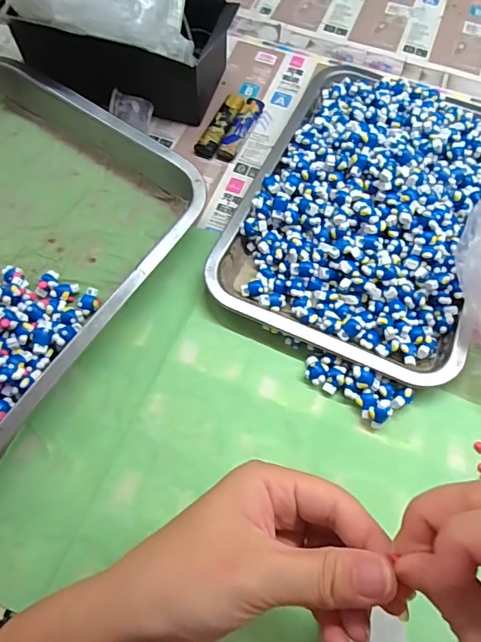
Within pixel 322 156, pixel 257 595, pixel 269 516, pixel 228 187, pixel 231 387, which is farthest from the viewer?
pixel 228 187

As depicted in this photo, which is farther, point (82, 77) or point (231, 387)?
point (82, 77)

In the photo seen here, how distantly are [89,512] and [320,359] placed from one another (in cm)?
19.2

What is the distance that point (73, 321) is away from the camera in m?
0.358

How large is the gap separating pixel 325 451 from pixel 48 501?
0.625 ft

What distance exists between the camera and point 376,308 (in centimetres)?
36.2

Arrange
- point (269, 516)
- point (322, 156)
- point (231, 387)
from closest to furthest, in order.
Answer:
point (269, 516), point (231, 387), point (322, 156)

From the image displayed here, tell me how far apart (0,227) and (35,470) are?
0.209 m

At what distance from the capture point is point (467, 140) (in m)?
0.418

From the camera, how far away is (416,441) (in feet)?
1.089

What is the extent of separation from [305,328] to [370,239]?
91 millimetres

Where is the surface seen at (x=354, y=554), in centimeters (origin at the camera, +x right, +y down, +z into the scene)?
(4.6, 9.3, 18.7)

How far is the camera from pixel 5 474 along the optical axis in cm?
32.5

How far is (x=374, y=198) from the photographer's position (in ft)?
1.239

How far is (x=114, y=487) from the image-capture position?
31.6cm

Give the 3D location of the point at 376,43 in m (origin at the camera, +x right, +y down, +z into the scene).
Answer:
(0.158, -0.322, 0.515)

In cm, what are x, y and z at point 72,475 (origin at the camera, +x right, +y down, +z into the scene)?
(-11.4, 10.4, 31.9)

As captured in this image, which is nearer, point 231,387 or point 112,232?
point 231,387

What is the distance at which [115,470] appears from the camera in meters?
0.320

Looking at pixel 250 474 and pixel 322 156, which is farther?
pixel 322 156

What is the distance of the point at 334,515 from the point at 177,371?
0.178m

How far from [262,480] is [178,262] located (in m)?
0.222

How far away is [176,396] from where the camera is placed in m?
0.344
